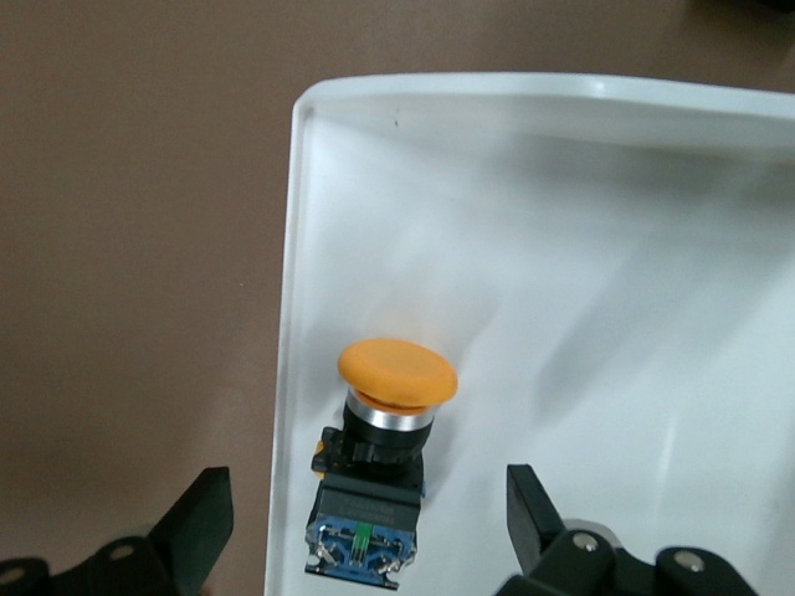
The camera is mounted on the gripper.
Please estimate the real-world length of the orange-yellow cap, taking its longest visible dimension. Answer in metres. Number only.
0.041
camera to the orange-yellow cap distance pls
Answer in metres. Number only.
0.159
